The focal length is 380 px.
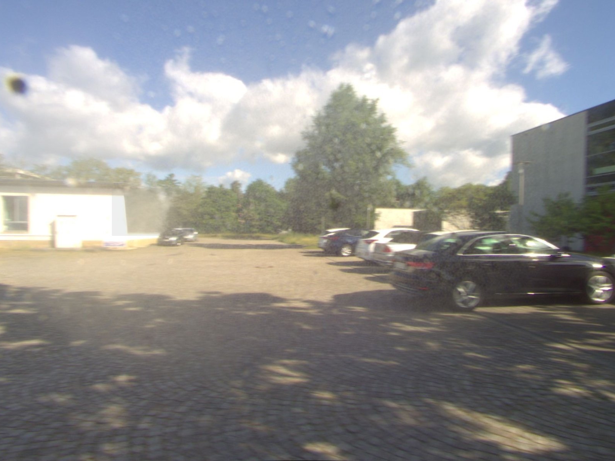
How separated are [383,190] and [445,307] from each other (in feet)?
67.9

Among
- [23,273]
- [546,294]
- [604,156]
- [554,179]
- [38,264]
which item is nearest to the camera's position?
[546,294]

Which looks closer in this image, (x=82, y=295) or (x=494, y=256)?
(x=494, y=256)

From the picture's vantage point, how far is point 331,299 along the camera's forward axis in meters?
8.44

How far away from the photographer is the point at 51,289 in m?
9.85

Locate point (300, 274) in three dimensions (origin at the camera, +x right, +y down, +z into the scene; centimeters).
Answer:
(-23, 144, 1273)

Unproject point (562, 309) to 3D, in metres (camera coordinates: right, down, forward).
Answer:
(4.82, 1.42, 7.15)

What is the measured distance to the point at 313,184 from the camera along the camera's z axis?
26.8 meters

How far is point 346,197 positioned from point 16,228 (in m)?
22.6

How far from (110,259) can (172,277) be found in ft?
25.2

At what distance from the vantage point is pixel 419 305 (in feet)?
25.3

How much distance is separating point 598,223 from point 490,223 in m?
10.4

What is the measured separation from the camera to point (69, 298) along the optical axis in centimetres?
898

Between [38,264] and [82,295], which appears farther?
[38,264]

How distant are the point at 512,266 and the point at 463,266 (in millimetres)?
1032

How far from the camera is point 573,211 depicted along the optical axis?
15.6m

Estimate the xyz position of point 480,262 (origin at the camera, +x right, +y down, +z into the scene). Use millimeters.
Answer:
(3131, 565, 6875)

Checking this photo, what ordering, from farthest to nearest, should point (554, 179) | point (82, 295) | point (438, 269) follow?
point (554, 179)
point (82, 295)
point (438, 269)

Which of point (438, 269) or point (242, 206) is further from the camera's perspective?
point (242, 206)

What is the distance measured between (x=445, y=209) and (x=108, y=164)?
68758 millimetres

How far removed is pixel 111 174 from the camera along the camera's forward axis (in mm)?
69636

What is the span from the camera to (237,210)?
260 feet

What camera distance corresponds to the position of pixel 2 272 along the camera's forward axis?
12.5 meters
